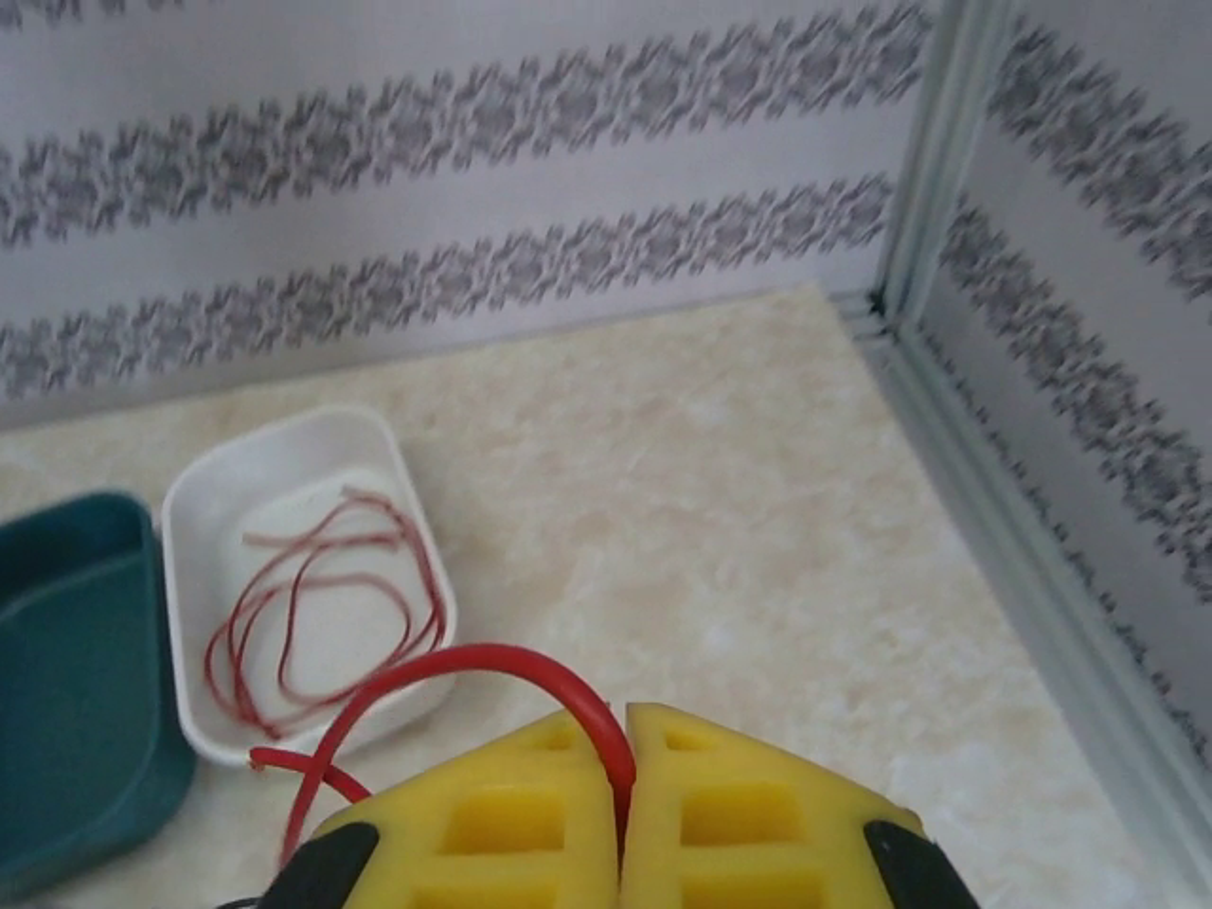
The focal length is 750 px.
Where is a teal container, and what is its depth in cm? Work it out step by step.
Position in the image: (99, 762)
Edge pixels: (97, 495), (97, 862)
Apparent size = 862 - 495 = 367 px
True size: about 24.0 cm
Distance from the camera = focal length * true size / apparent size = 750 * 24.0 / 367 = 49.0 cm
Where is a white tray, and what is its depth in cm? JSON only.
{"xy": [271, 481], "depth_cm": 56.9}
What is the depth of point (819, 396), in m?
0.609
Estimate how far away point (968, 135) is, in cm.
56.0
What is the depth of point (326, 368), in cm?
67.0
